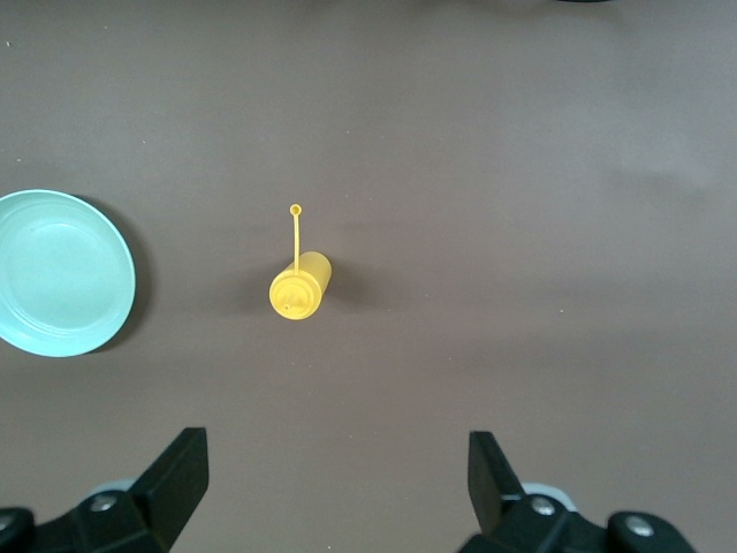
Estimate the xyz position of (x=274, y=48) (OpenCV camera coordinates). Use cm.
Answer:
(-10.9, -25.9, 50.0)

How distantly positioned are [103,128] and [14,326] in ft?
0.87

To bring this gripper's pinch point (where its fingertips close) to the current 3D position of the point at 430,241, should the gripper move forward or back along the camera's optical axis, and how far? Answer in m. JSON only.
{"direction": "forward", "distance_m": 0.373}

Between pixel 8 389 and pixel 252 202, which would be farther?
pixel 8 389

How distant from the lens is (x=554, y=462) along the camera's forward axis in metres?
0.59

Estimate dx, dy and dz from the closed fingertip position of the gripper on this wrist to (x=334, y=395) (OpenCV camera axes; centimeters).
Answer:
(-3.6, 9.1, 40.7)

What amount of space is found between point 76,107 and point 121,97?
5.4 centimetres

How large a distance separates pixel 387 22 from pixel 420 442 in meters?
0.51

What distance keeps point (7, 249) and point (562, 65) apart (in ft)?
2.26

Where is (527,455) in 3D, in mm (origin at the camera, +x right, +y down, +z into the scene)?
(208, 236, 589)

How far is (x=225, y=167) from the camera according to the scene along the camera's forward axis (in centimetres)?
52.1

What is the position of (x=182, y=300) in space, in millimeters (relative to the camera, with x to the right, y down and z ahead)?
(-233, 27, 548)

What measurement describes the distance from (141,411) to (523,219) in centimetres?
54.0

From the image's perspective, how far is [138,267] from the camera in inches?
21.29

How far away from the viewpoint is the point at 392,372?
0.57 m

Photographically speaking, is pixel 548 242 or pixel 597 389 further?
pixel 597 389

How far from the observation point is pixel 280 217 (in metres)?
0.53

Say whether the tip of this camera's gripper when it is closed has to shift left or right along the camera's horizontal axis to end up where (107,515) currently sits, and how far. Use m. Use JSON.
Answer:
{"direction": "left", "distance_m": 0.049}

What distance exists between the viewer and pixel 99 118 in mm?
511

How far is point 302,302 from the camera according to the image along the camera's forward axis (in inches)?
15.56

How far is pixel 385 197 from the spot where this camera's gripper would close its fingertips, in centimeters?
39.7

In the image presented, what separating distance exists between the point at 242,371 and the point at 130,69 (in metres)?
0.38

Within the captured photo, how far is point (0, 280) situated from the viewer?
534 mm

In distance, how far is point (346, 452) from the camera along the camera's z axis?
58.5 cm

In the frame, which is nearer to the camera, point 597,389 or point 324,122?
point 324,122
